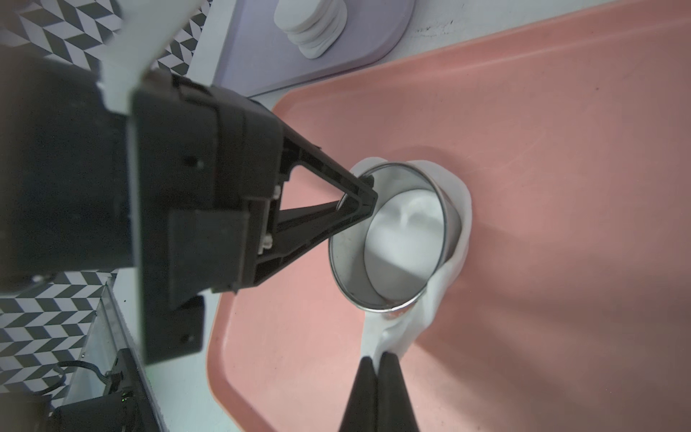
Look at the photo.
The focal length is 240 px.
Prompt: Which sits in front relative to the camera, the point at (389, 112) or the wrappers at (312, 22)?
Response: the point at (389, 112)

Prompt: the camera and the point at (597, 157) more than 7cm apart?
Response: yes

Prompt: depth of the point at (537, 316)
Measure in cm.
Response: roughly 10.7cm

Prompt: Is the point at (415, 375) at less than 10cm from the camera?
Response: no

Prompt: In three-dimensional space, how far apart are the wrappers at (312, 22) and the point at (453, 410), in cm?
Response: roughly 27.2cm

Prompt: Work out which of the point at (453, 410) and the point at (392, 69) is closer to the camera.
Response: the point at (453, 410)

